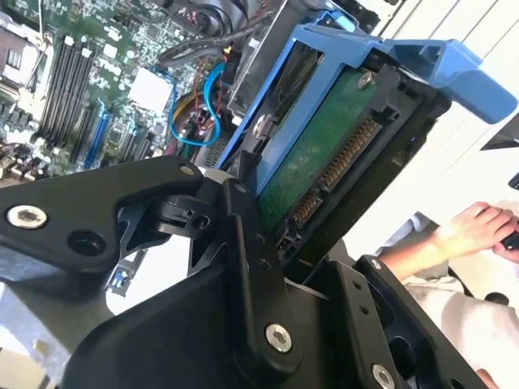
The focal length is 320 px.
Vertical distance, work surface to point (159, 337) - 38 centimeters
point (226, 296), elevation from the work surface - 37 centimeters
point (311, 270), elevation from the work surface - 34 centimeters
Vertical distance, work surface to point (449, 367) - 38 centimeters
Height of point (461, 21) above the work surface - 0 centimeters
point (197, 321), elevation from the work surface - 38 centimeters
